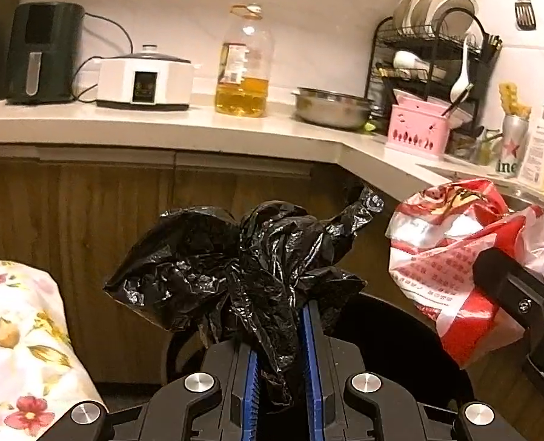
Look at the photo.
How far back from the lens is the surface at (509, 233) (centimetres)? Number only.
13.3
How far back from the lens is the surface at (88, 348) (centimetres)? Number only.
82.3
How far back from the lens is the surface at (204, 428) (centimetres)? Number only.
6.7
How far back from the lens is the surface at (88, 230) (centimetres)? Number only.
71.7
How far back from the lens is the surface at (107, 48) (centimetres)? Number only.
104.2
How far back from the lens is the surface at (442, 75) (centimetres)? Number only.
97.1
